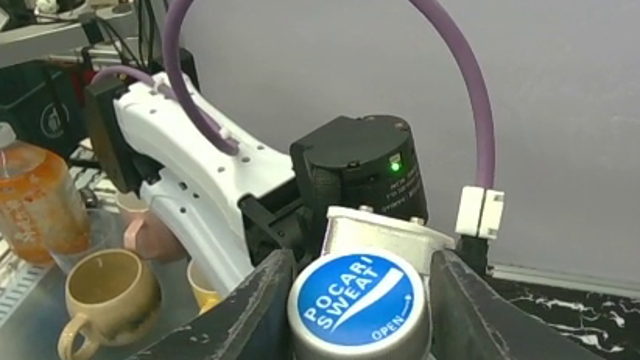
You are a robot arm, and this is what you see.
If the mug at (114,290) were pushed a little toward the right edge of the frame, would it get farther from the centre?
no

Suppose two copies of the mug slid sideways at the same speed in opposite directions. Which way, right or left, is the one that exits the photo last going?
right

